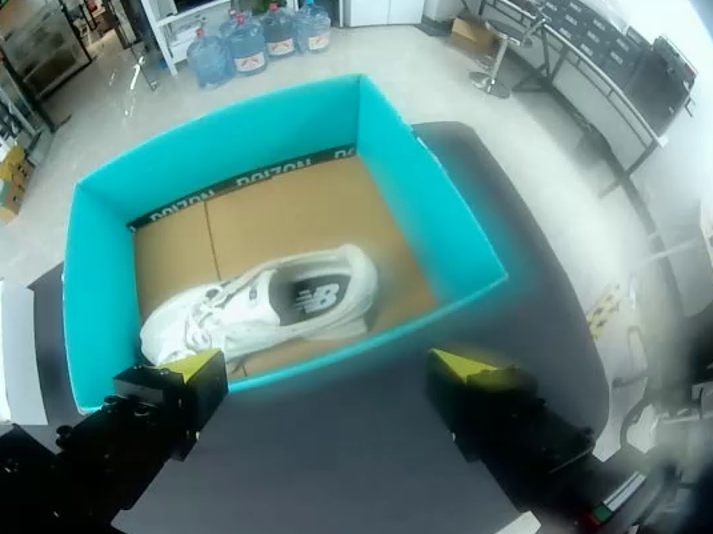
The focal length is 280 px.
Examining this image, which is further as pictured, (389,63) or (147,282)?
(389,63)

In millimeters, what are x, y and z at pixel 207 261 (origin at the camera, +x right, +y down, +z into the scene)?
(-205, -6, 350)

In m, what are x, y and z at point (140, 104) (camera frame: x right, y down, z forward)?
(-1.777, -1.353, 1.533)

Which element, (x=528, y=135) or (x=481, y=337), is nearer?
(x=481, y=337)

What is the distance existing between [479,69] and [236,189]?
2.524 meters

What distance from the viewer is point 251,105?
0.269 metres

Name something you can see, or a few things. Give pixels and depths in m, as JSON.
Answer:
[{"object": "teal shoebox", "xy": [93, 316], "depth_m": 0.209}]

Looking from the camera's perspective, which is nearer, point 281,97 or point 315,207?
point 281,97

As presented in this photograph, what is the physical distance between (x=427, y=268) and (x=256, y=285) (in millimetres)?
211

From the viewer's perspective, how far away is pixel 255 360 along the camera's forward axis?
0.313 m

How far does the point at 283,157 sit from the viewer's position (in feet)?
1.221

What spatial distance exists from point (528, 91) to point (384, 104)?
2.610 metres

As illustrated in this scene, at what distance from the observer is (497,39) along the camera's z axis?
172.3 cm

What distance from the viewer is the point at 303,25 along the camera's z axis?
1.466 m

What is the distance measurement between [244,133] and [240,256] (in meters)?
0.163

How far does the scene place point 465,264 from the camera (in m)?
0.261

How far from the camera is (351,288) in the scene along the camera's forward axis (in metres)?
0.245

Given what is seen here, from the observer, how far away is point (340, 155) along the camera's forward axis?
0.411m
